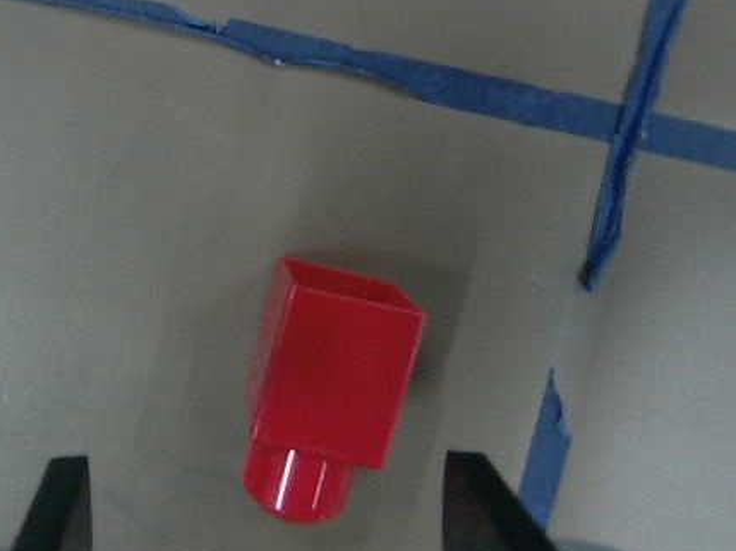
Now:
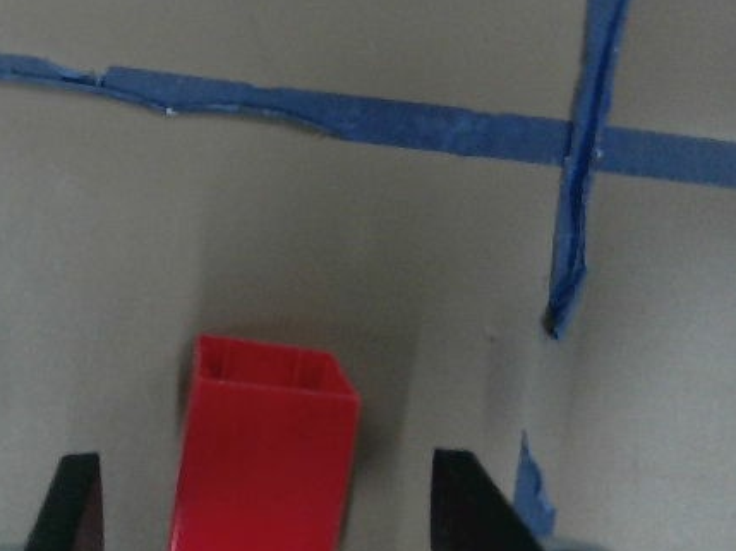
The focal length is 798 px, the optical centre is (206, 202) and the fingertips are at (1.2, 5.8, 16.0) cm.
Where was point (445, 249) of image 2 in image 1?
[502, 204]
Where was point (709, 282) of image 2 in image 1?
[725, 255]
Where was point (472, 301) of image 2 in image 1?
[520, 250]
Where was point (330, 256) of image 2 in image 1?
[402, 199]
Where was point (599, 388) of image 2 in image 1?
[620, 336]
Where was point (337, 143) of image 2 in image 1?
[419, 103]
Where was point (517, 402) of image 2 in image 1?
[549, 340]
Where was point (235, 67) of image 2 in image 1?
[337, 30]
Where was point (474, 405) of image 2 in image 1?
[512, 339]
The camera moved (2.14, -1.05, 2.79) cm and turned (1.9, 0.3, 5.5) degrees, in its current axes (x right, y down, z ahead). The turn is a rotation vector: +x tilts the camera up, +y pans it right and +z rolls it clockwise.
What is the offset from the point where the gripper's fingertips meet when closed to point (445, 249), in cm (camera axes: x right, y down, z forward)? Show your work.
Same point in image 1: (502, 204)
Lens distortion: small
With the camera's turn undone = (502, 204) rotated by (-1.9, -0.3, -5.5) degrees = (497, 202)
Shift in x = 497 - 445 = 52 px
Pixels from centre = 497 - 206 = 291 px
Depth = (focal length * move right - pixels from centre * move ahead) / shift = (798 * 2.14 - 291 * 2.79) / 52 = (1707.72 - 811.89) / 52 = 895.83 / 52 = 17.2 cm
Right of the camera = (x - centre x) * depth / focal length = (445 - 206) * 17.2 / 798 = 5.2 cm
Down from the camera = (y - centre y) * depth / focal length = (249 - 202) * 17.2 / 798 = 1.0 cm
Offset = (right, down, depth) - fingertips = (5.2, 1.0, 17.2) - (1.2, 5.8, 16.0) = (4.0, -4.8, 1.2) cm
Between the fingers? no
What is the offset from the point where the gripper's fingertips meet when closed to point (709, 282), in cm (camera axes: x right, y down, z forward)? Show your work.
Same point in image 1: (725, 255)
Lens distortion: small
With the camera's turn undone = (725, 255) rotated by (-1.9, -0.3, -5.5) degrees = (724, 232)
Shift in y = 232 - 282 = -50 px
Pixels from centre = 232 - 202 = 30 px
Depth = (focal length * move down - pixels from centre * move ahead) / shift = (798 * (-1.05) - 30 * 2.79) / (-50) = (-837.9 - 83.7) / (-50) = -921.6 / (-50) = 18.4 cm
Right of the camera = (x - centre x) * depth / focal length = (709 - 206) * 18.4 / 798 = 11.6 cm
Down from the camera = (y - centre y) * depth / focal length = (282 - 202) * 18.4 / 798 = 1.8 cm
Offset = (right, down, depth) - fingertips = (11.6, 1.8, 18.4) - (1.2, 5.8, 16.0) = (10.4, -4.0, 2.4) cm
Between the fingers? no
